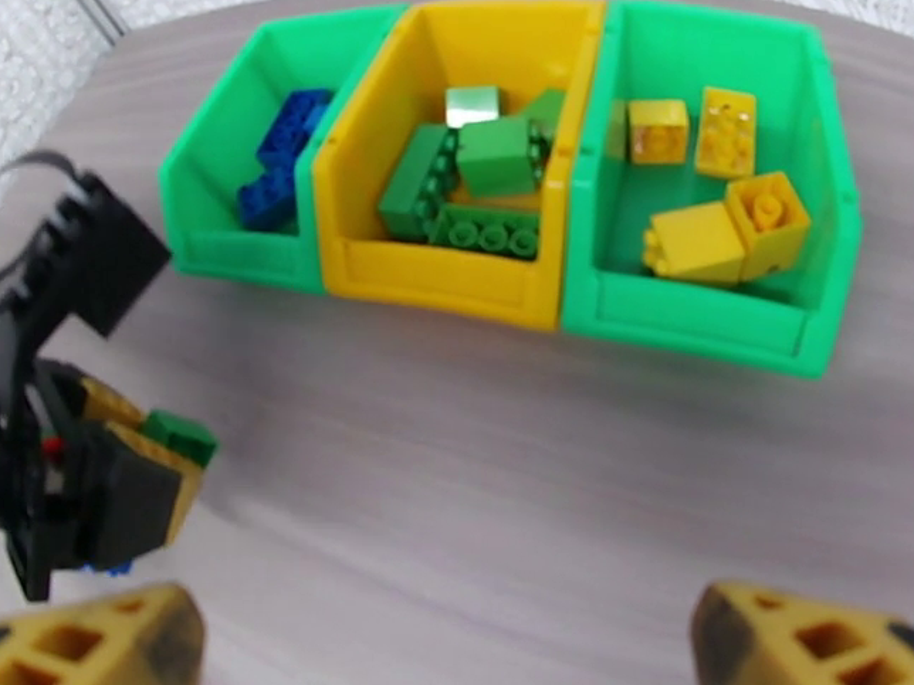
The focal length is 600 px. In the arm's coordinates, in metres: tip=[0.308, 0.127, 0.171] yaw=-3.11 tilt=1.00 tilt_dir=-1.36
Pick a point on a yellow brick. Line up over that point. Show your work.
Yellow brick: pixel (728, 119)
Where the gripper would land: (562, 623)
Error right in the picture ≈ 0.121 m
Error up in the picture ≈ 0.237 m
Picture right, in the arm's axes = (cos(yaw), sin(yaw)) = (cos(-3.11), sin(-3.11)) = (-1.000, -0.032)
Picture up, in the arm's axes = (-sin(yaw), cos(yaw)) = (0.032, -1.000)
Move = error right · picture right + error up · picture up = 0.121 · (-1.000, -0.032) + 0.237 · (0.032, -1.000) = (-0.113, -0.241) m
New position = tip + move = (0.308, 0.127) + (-0.113, -0.241) = (0.195, -0.114) m
Distance to move = √((-0.113)² + (-0.241)²) = 0.266 m
Lined up before the move (within 0.02 m)? 0.266 ≥ 0.02, so no
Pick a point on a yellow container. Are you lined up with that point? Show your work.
Yellow container: pixel (527, 47)
Where the gripper would land: (562, 623)
Error right in the picture ≈ 0.016 m, after correcting for the viewing angle (in raw pixels, the point is left of the landing spot)
Error up in the picture ≈ 0.300 m
Picture right, in the arm's axes = (cos(yaw), sin(yaw)) = (cos(-3.11), sin(-3.11)) = (-1.000, -0.032)
Picture up, in the arm's axes = (-sin(yaw), cos(yaw)) = (0.032, -1.000)
Move = error right · picture right + error up · picture up = 0.016 · (-1.000, -0.032) + 0.300 · (0.032, -1.000) = (-0.006, -0.301) m
New position = tip + move = (0.308, 0.127) + (-0.006, -0.301) = (0.302, -0.174) m
Distance to move = √((-0.006)² + (-0.301)²) = 0.301 m
Lined up (within 0.02 m)? 0.301 ≥ 0.02, so no
